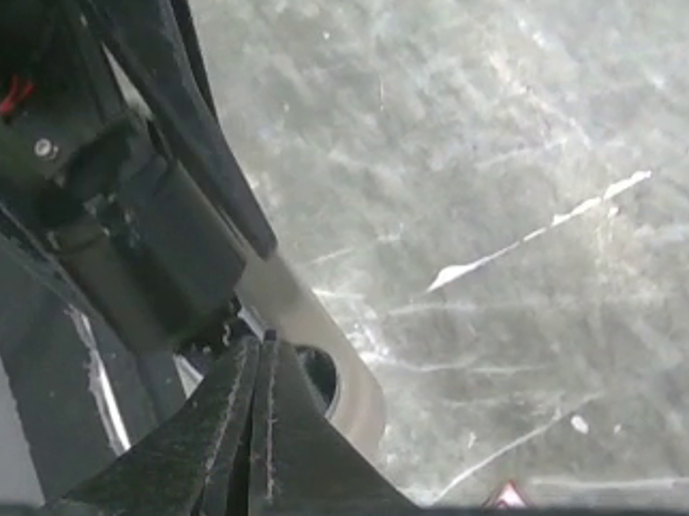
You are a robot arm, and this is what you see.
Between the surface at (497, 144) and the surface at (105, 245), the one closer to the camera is the surface at (105, 245).
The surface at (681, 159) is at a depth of thirty-nine centimetres.
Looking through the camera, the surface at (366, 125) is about forty-three centimetres away.
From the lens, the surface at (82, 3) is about thirteen centimetres away.
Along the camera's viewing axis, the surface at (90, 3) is thirteen centimetres out.
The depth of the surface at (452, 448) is thirty-eight centimetres.
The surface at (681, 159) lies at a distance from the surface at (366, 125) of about fifteen centimetres.
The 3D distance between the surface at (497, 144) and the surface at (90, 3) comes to thirty centimetres.
